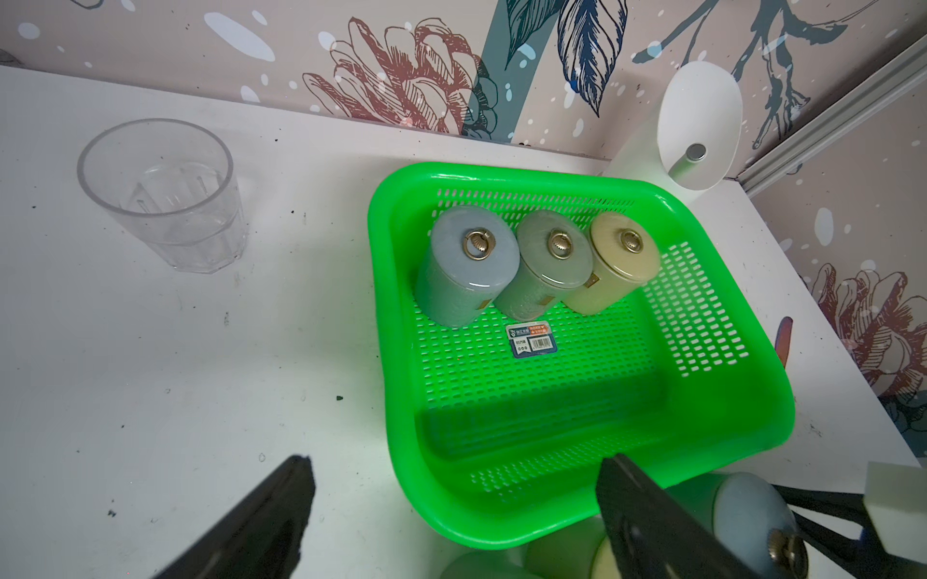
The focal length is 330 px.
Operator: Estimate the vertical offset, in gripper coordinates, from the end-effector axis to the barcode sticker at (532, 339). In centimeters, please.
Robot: 12.2 cm down
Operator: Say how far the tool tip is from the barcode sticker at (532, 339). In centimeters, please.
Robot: 26.9 cm
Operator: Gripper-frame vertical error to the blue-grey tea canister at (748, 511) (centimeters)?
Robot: 14.8 cm down
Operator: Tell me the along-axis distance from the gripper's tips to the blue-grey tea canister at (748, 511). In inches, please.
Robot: 2.8 in
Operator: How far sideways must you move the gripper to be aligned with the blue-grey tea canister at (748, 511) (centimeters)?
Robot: 20.3 cm to the right
